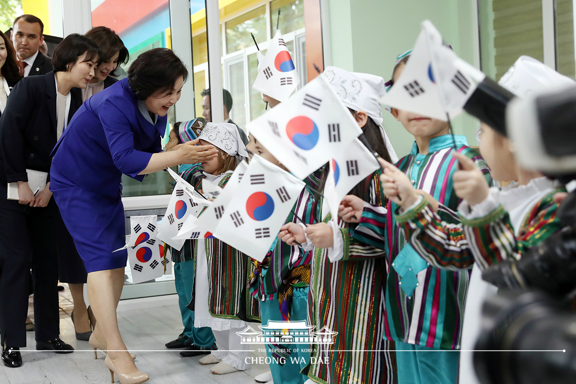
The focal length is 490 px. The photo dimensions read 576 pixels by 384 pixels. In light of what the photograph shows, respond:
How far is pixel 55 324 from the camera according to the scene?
2559 mm

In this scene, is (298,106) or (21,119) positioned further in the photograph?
(21,119)

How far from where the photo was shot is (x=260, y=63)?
1.87m

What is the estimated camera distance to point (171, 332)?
289 centimetres

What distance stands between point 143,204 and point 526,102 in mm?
3257

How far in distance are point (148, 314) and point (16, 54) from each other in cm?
180

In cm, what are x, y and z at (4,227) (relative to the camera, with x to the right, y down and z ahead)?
(-135, 17, 234)

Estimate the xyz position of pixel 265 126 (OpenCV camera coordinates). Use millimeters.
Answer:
(-44, -125, 946)

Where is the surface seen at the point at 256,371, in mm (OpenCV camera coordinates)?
(-138, 778, 2123)

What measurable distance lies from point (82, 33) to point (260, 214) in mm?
2804

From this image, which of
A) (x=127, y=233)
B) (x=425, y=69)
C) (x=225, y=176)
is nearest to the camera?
(x=425, y=69)

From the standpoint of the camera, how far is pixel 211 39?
3.76m

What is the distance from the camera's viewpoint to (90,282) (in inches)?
79.1

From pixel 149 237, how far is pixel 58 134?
0.74m

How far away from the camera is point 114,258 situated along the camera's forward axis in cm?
205

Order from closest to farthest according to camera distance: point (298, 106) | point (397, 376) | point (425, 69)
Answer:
1. point (425, 69)
2. point (298, 106)
3. point (397, 376)

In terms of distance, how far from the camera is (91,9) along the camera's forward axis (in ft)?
11.0

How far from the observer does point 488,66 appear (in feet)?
13.8

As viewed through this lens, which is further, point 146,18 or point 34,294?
point 146,18

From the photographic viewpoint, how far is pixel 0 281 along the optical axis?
2350 mm

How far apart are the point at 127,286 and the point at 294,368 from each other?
213 centimetres

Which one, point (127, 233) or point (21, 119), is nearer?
point (21, 119)

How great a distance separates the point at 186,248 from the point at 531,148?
2142 mm
